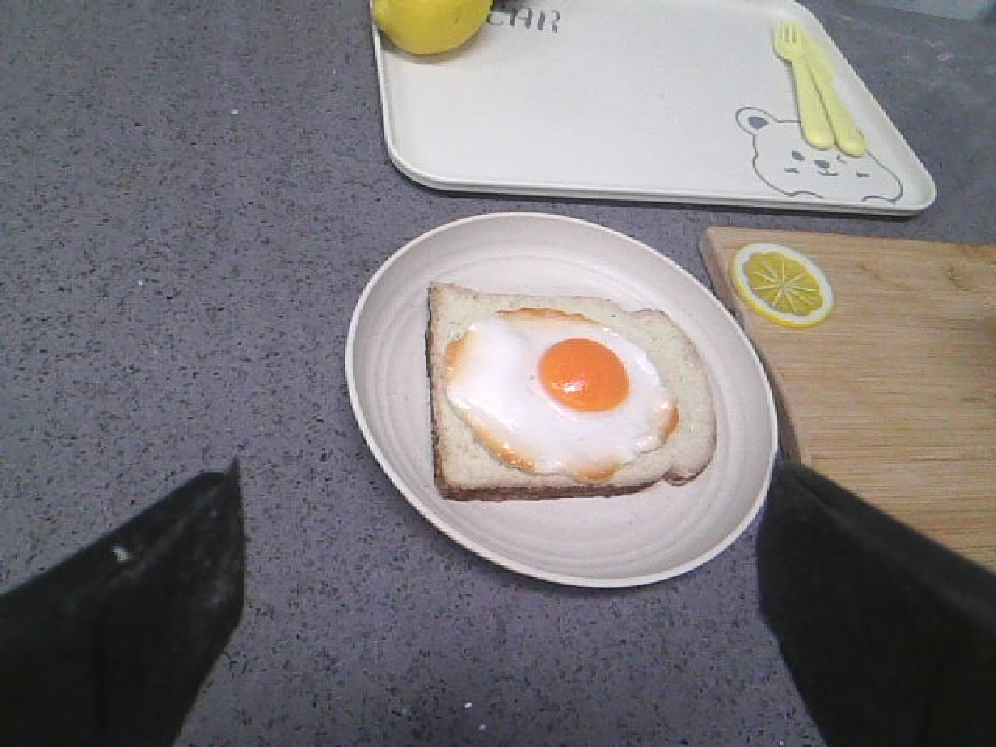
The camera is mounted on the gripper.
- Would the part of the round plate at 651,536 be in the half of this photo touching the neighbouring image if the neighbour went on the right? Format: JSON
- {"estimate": "yes"}
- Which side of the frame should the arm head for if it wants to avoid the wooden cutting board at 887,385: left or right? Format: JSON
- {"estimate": "left"}
